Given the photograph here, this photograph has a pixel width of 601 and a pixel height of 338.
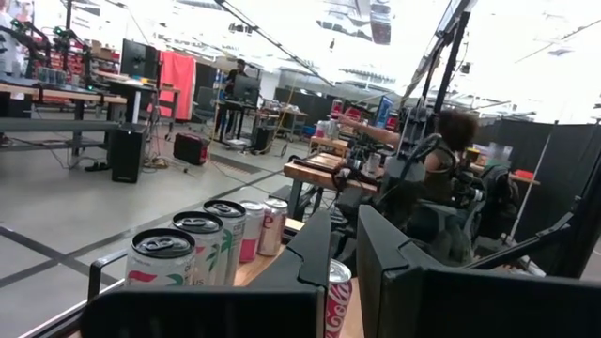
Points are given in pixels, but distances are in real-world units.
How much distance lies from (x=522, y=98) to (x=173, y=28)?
5.855 meters

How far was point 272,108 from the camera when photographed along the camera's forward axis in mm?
5626

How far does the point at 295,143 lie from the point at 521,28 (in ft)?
12.835

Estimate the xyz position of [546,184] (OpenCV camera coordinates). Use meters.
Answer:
(2.804, 0.150, 3.460)

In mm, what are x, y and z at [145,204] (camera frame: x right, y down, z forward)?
(-1526, 318, 2936)

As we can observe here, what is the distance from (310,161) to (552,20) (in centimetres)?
421.3

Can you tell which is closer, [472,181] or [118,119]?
[472,181]

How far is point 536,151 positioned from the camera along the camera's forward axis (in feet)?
12.000

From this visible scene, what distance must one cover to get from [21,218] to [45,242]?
445 millimetres

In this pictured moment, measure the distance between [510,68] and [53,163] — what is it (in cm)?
640.6

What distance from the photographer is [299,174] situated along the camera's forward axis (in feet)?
6.195

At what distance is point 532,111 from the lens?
4.581 meters

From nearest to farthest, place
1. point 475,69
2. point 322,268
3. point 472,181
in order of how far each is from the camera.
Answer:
point 322,268 → point 472,181 → point 475,69

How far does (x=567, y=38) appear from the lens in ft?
13.942

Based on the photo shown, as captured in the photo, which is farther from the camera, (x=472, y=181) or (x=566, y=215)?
(x=472, y=181)

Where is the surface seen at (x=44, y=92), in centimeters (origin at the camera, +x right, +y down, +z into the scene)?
(-242.7, -74.4, 283.1)

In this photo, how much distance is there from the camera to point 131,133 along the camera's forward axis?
3.297 metres

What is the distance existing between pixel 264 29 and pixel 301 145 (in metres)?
2.172

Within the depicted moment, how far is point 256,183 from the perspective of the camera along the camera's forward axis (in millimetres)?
4409

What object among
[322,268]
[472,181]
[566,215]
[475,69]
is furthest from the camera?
[475,69]

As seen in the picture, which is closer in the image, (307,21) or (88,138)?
(88,138)

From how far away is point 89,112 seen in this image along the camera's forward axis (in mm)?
3707

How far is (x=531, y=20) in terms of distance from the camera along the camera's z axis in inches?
158.16
